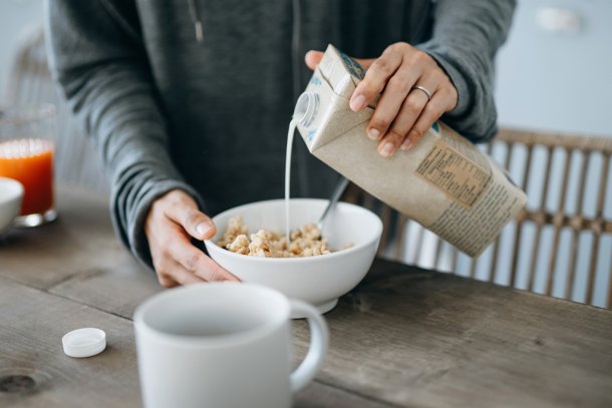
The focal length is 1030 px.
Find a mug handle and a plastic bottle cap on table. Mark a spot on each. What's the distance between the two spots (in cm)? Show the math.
Mug handle: at (314, 347), depth ≈ 69.2 cm
Plastic bottle cap on table: at (84, 342), depth ≈ 80.1 cm
Offset in the image plane ≈ 17.7 cm
Depth offset = 80.1 − 69.2 = 10.9 cm
Total distance = √(offset in the image plane² + depth offset²) = √(17.7² + 10.9²) = 20.8 cm
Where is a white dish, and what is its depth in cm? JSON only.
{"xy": [311, 269], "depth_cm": 80.0}
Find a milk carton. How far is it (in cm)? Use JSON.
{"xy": [412, 173], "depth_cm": 83.5}
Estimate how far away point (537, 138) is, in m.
1.17
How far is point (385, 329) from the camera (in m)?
0.83
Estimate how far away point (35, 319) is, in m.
0.86
